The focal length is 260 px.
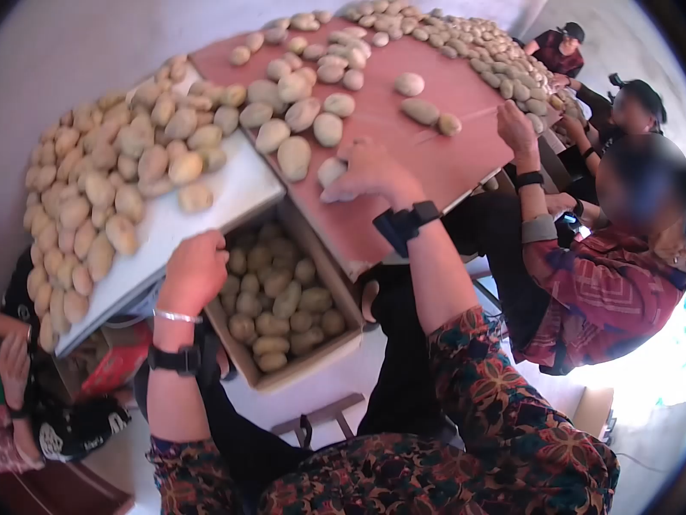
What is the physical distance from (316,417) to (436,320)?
581 mm

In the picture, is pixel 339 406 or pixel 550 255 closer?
pixel 550 255

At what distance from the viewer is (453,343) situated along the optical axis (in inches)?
10.38

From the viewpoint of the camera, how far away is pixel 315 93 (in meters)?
0.476

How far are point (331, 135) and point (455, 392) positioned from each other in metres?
0.427

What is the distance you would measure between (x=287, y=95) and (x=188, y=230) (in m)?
0.288

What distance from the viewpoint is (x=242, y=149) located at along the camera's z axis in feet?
1.412

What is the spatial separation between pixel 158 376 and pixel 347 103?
1.742ft

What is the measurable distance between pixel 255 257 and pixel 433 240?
19.91 inches

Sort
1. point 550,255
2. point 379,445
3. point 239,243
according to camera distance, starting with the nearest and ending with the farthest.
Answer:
point 379,445 → point 550,255 → point 239,243

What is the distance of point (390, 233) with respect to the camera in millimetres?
354

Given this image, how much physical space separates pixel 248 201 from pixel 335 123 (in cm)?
20.4

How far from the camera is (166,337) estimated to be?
218 mm

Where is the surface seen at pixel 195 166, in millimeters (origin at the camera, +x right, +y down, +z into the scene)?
(-233, -148, 355)

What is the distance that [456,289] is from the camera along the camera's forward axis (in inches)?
11.11

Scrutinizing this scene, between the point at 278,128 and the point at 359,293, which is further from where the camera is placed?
the point at 359,293

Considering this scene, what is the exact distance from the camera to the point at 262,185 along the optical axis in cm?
41.4

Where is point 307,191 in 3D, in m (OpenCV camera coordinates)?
(-0.060, -0.112, 0.434)

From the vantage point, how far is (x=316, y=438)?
23.14 inches

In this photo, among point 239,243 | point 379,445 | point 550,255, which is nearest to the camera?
point 379,445

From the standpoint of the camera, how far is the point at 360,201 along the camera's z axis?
417 millimetres

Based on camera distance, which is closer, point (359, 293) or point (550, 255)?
point (550, 255)

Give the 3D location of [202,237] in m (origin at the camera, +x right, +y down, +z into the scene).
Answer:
(-0.171, -0.025, 0.289)
